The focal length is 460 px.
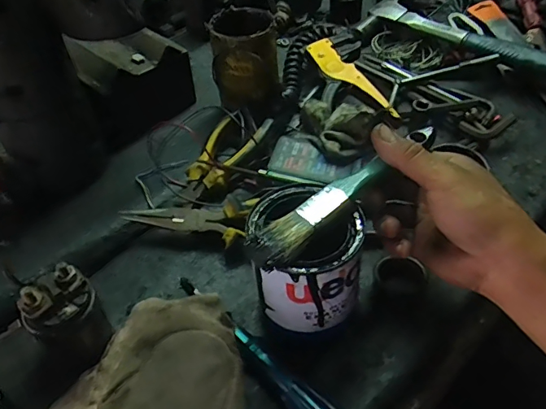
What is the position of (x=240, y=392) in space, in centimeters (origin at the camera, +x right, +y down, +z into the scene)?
(-2.3, 13.4, 33.5)

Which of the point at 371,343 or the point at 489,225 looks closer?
the point at 489,225

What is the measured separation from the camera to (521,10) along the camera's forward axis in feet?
2.077

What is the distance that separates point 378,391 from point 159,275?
0.705 feet

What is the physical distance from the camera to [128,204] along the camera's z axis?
48.6 cm

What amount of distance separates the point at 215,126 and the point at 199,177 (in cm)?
7.5

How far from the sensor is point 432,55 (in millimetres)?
652

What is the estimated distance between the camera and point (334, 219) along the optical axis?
325mm

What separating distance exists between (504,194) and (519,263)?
4.7cm

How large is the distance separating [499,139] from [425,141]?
22.1cm

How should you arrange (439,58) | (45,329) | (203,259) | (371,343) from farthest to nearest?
(439,58) → (203,259) → (371,343) → (45,329)

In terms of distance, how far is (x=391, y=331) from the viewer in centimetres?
38.2

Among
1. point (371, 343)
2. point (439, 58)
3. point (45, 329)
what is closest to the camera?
point (45, 329)

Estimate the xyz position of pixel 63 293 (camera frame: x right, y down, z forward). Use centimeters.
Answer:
(-14.5, 6.2, 32.7)

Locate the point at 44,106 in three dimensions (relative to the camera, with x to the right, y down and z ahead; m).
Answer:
(-0.208, -0.089, 0.422)

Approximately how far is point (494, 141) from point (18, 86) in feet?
1.627

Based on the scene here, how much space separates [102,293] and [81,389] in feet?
0.293

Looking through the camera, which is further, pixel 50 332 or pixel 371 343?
pixel 371 343

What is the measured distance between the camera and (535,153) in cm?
51.0

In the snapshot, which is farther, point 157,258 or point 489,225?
point 157,258

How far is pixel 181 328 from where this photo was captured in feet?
1.176

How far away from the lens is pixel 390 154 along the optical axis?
1.083 ft

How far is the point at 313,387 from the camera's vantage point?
0.326 meters
